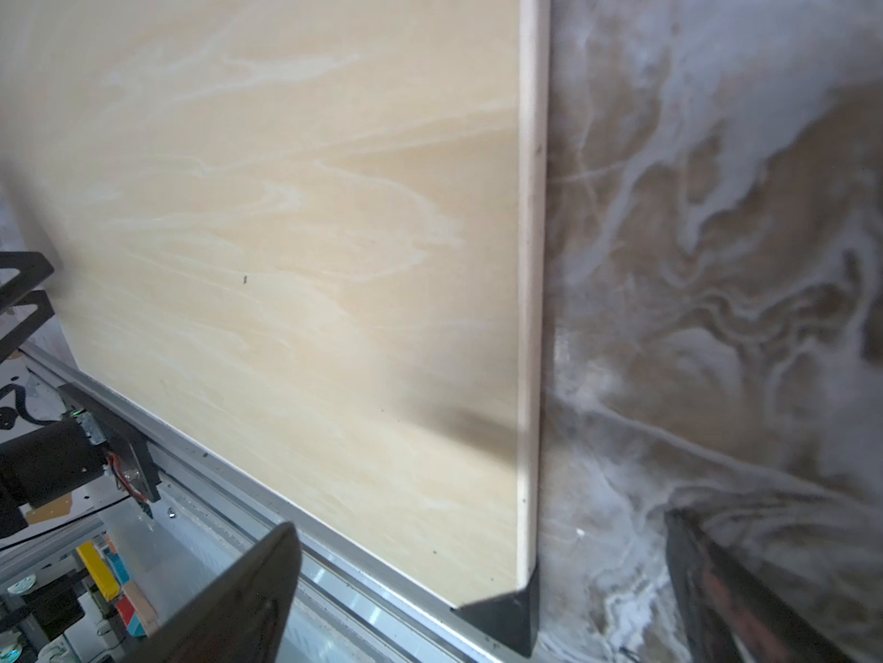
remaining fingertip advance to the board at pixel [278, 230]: 6.6cm
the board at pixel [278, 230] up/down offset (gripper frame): up by 5.9cm
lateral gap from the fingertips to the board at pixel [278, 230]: left by 7.3cm
